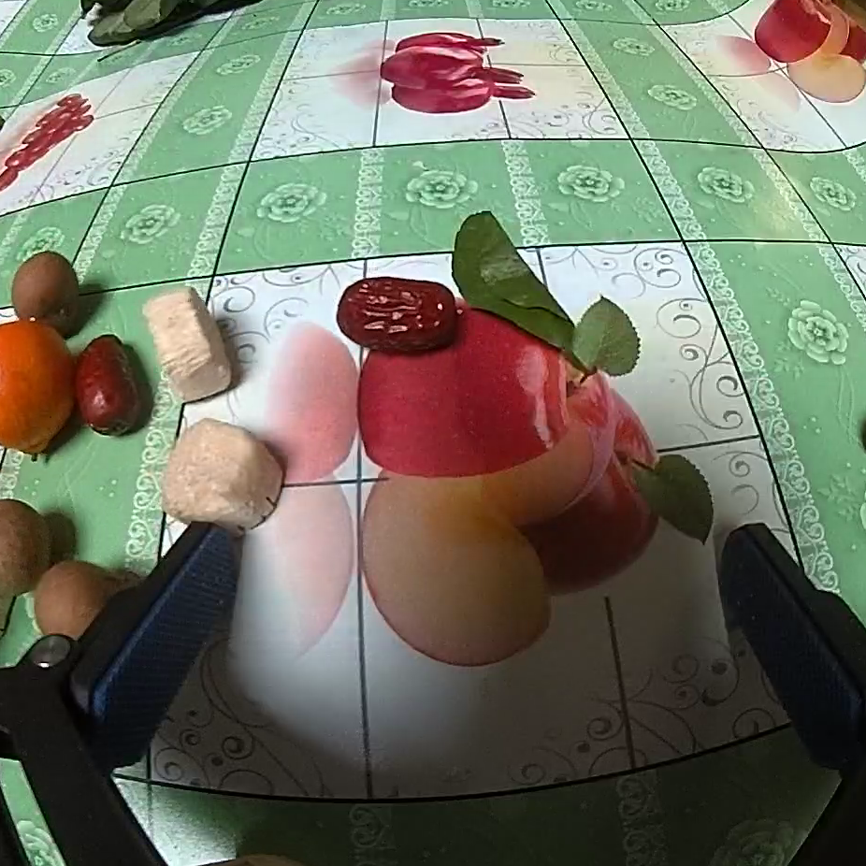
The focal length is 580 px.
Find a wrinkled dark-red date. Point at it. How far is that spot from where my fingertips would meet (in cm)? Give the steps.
Where the fingertips would meet: pixel (481, 528), depth ≈ 12.9 cm
Wrinkled dark-red date: pixel (381, 311), depth ≈ 12.9 cm
Ahead = object depth − fingertip depth = 12.9 − 12.9 = 0.0 cm
Right of the fingertips ≈ -2.3 cm
Down from the fingertips ≈ -4.9 cm
Total distance = √(ahead² + right² + down²) = √(0.0² + (-2.3)² + (-4.9)²) = 5.4 cm
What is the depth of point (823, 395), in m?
0.130
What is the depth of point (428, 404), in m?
0.129
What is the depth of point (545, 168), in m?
0.181
